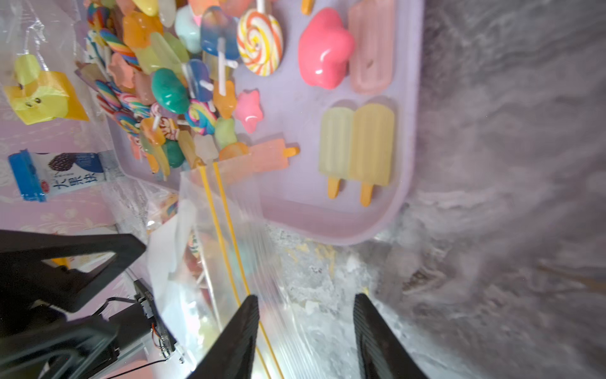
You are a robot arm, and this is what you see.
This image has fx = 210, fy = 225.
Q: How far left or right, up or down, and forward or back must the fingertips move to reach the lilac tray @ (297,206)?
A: 0.4 centimeters left / 2.7 centimeters up / 3.6 centimeters forward
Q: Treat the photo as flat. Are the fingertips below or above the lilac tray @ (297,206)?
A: below
